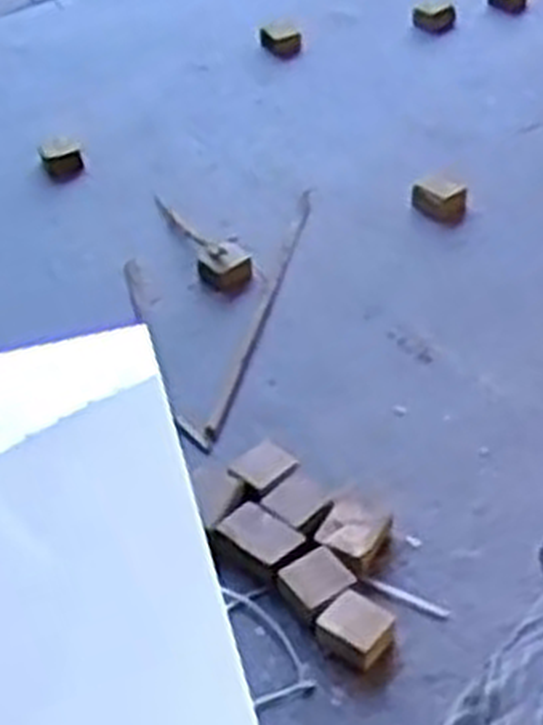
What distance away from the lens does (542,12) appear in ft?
6.946

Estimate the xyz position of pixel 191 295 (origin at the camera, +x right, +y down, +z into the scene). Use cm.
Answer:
(-11.0, -9.2, 161.7)

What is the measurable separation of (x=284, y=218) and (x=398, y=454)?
0.454 meters

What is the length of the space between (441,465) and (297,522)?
0.194 m

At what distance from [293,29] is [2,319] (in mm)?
770

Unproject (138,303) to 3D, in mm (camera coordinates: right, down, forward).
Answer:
(-182, -80, 1610)

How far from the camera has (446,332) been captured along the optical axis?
1577mm

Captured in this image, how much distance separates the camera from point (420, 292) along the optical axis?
5.333 ft

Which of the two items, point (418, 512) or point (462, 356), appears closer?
point (418, 512)

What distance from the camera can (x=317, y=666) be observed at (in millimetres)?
1230

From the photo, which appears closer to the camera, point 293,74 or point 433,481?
point 433,481

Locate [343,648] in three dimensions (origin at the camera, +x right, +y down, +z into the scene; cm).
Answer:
(7.4, 29.5, 123.0)

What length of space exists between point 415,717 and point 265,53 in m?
1.216

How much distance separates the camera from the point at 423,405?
1.486 m

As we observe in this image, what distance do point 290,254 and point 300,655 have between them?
0.632 m

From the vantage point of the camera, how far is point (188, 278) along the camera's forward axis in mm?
1656

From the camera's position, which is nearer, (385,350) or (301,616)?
(301,616)

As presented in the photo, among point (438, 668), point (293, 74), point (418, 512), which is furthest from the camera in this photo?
point (293, 74)

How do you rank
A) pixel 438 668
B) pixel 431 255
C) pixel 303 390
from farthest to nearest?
pixel 431 255 → pixel 303 390 → pixel 438 668

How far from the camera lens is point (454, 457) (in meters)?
1.413

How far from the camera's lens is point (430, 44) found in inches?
80.17

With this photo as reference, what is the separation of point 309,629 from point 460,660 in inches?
6.28

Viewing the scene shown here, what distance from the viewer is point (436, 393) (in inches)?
58.80
